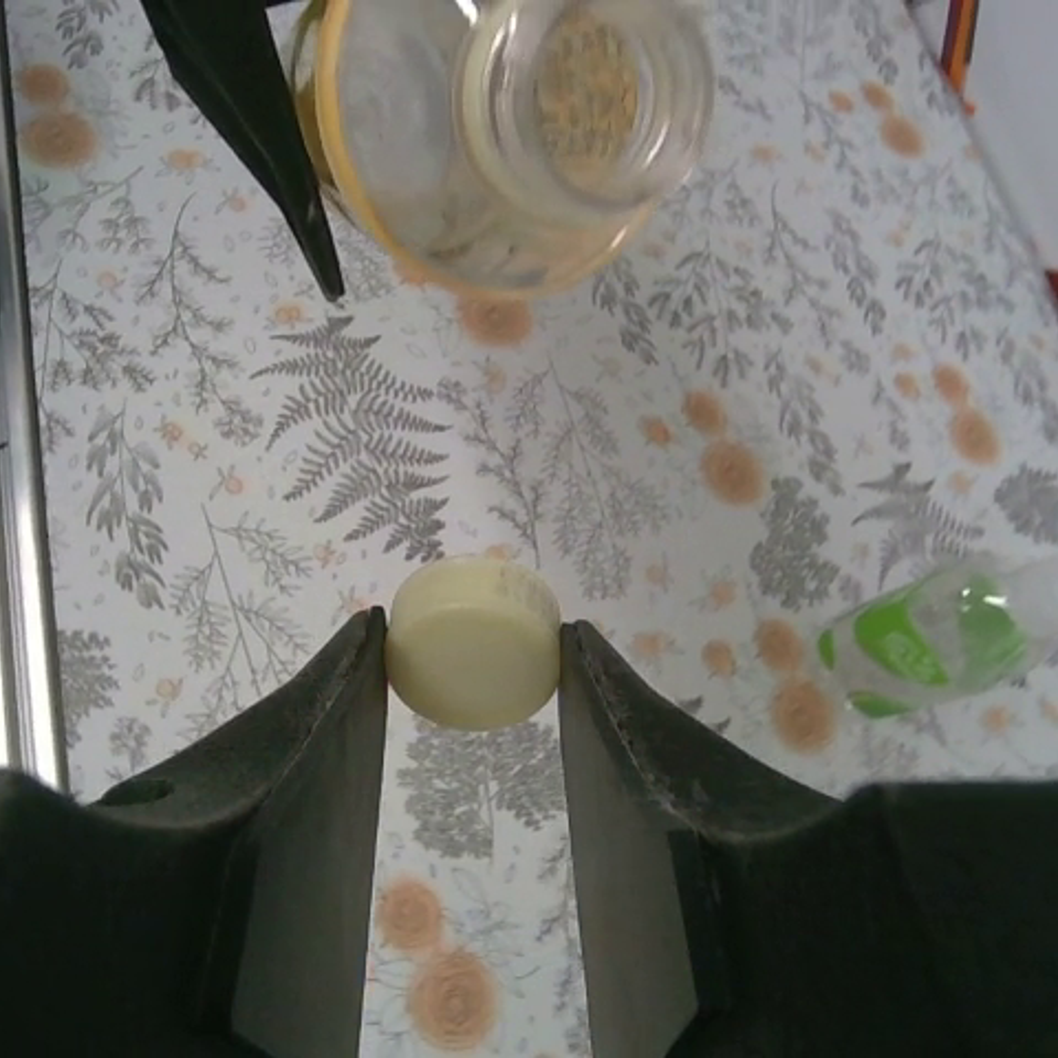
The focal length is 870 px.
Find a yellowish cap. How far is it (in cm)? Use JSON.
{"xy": [472, 642], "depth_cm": 14.0}
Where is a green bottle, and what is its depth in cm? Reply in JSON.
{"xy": [922, 640], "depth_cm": 40.2}
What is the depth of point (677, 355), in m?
0.547
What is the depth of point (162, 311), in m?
0.468
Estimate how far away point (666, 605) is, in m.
0.483
